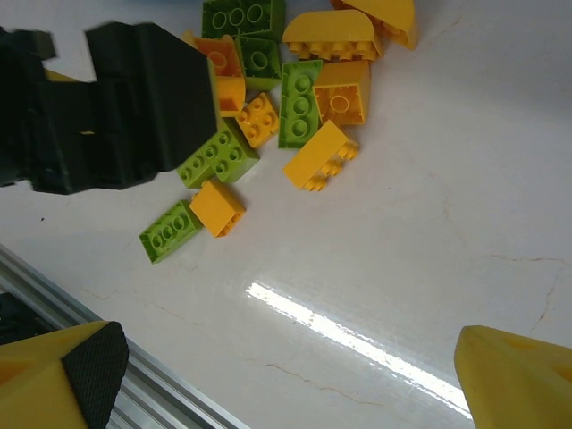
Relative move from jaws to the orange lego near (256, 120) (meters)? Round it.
left 0.02, up 0.01 and forward 0.21
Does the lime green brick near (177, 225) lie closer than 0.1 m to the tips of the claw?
Nope.
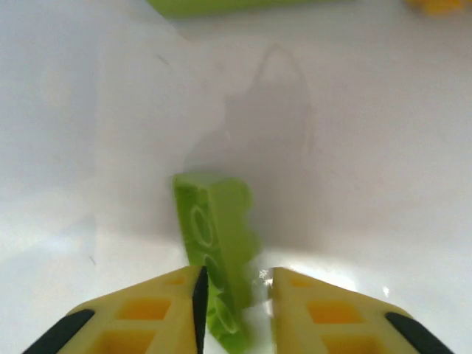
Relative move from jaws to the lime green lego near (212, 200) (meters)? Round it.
left 0.01, up 0.03 and forward 0.00
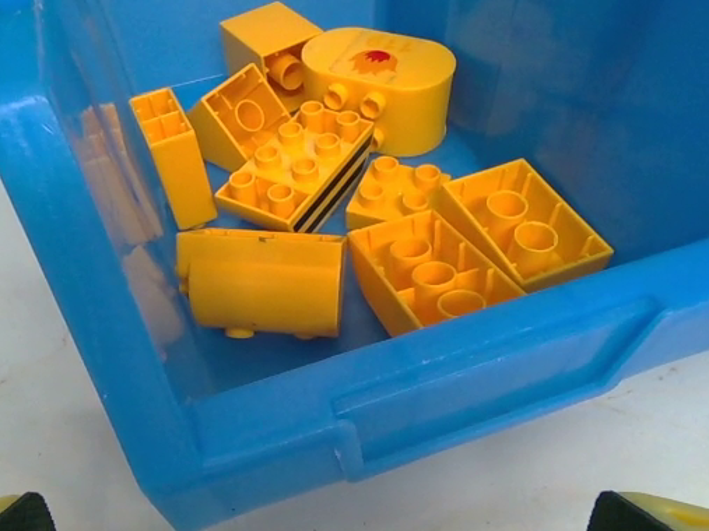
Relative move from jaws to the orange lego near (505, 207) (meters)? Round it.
right 0.06, up 0.03 and forward 0.11
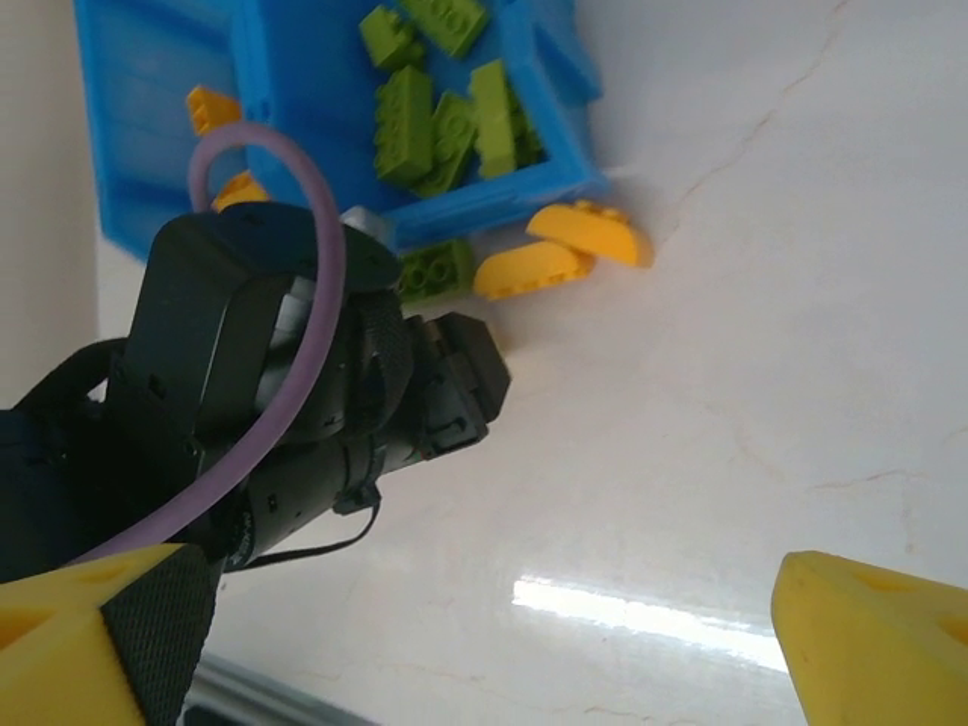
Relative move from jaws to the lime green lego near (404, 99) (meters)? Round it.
left 0.05, up 0.05 and forward 0.32
